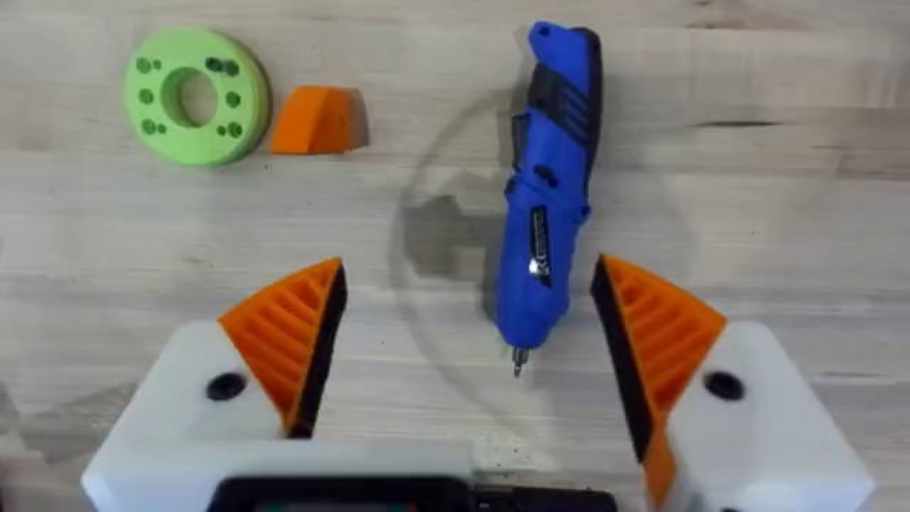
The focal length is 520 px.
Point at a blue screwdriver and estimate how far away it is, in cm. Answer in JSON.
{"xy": [558, 123], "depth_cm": 31.0}
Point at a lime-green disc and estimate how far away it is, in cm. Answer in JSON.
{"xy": [185, 50], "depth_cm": 32.8}
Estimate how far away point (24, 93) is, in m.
0.359
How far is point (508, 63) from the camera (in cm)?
34.1
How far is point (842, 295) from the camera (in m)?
0.361
